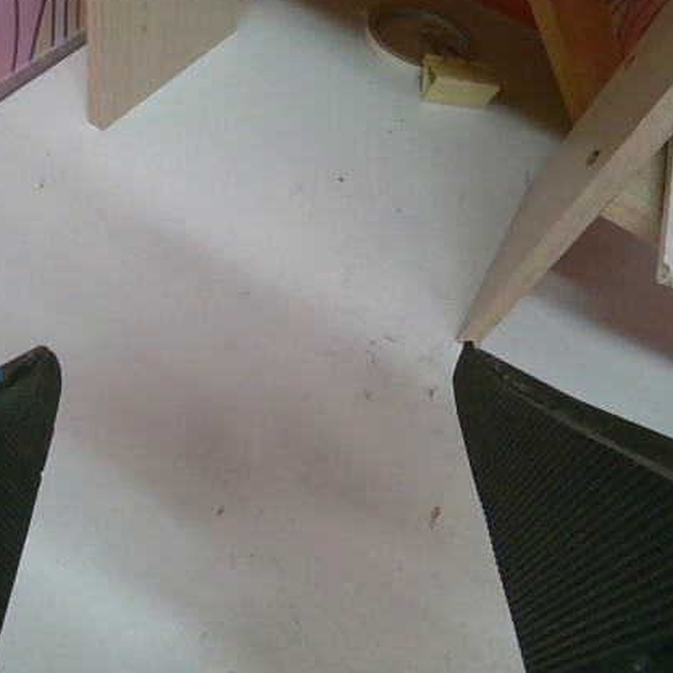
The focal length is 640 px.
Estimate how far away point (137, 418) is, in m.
0.285
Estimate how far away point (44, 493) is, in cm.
25.9
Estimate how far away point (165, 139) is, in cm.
39.2
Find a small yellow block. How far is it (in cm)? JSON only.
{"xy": [454, 83], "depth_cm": 45.6}
